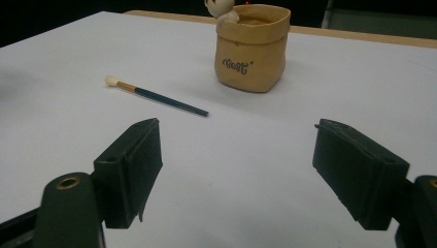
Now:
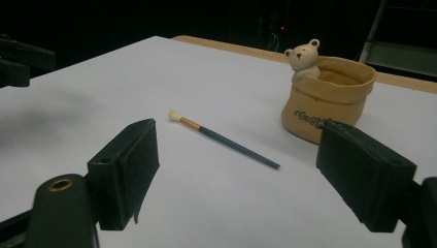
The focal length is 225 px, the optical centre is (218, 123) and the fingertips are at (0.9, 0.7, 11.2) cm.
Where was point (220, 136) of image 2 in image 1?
[154, 93]
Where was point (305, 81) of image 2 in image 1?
[225, 26]
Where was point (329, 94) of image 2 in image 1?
[246, 36]
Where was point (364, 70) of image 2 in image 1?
[283, 14]
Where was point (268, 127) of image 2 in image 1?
[203, 82]
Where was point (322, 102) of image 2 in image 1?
[242, 46]
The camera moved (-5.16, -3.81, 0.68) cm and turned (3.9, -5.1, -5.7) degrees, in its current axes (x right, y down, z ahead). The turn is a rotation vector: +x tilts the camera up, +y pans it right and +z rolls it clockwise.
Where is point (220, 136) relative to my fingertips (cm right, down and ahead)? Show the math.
Same point in image 1: (154, 93)
Lens distortion: small
With the camera's turn undone = (154, 93) rotated by (-3.9, 5.1, 5.7) degrees = (178, 104)
Shift in x = 178 - 220 = -42 px
Pixels from centre = 178 - 218 = -40 px
Depth = (focal length · move right - pixels from centre · move ahead) / shift = (225 · (-5.16) - (-40) · 0.68) / (-42) = (-1161 - (-27.2)) / (-42) = -1133.8 / (-42) = 27.0 cm
Right of the camera = (x - centre x) · depth / focal length = (220 - 218) · 27.0 / 225 = 0.2 cm
Down from the camera = (y - centre y) · depth / focal length = (136 - 123) · 27.0 / 225 = 1.6 cm
Offset = (right, down, depth) - fingertips = (0.2, 1.6, 27.0) - (0.9, 0.7, 11.2) = (-0.7, 0.9, 15.8) cm
Would closing now pinch that exact spot? no
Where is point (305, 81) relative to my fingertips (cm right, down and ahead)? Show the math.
Same point in image 1: (225, 26)
Lens distortion: small
With the camera's turn undone = (225, 26) rotated by (-3.9, 5.1, 5.7) degrees = (253, 45)
Shift in x = 253 - 305 = -52 px
Pixels from centre = 253 - 218 = 35 px
Depth = (focal length · move right - pixels from centre · move ahead) / shift = (225 · (-5.16) - 35 · 0.68) / (-52) = (-1161 - 23.8) / (-52) = -1184.8 / (-52) = 22.8 cm
Right of the camera = (x - centre x) · depth / focal length = (305 - 218) · 22.8 / 225 = 8.8 cm
Down from the camera = (y - centre y) · depth / focal length = (81 - 123) · 22.8 / 225 = -4.3 cm
Offset = (right, down, depth) - fingertips = (8.8, -4.3, 22.8) - (0.9, 0.7, 11.2) = (7.9, -5.0, 11.6) cm
Would closing now pinch that exact spot? no
